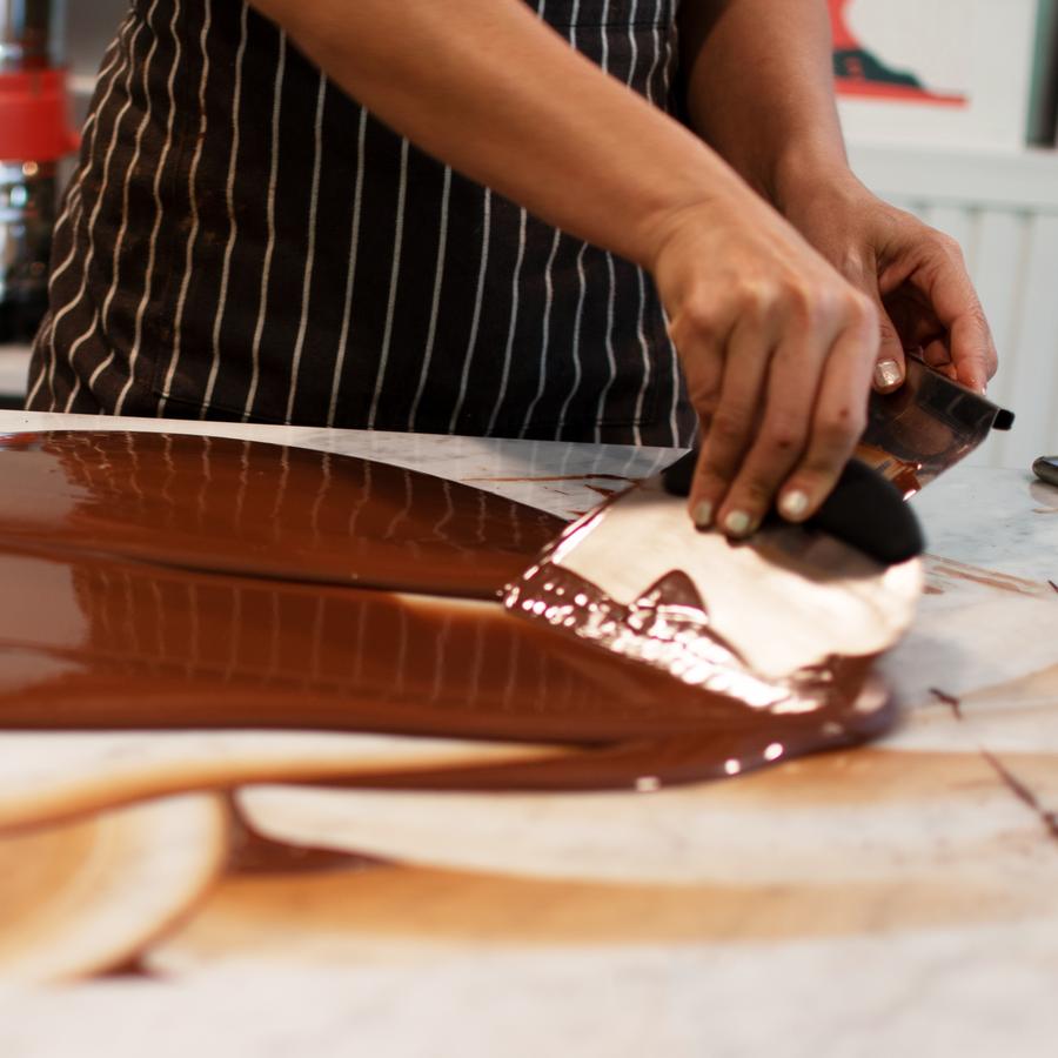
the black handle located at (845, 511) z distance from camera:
99.4 centimeters
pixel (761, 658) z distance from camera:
95.7 centimeters
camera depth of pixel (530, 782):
86.6 centimeters
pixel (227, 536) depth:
108.0 centimeters
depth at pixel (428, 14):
103.1 centimeters
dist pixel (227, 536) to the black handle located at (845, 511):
31.2 centimeters
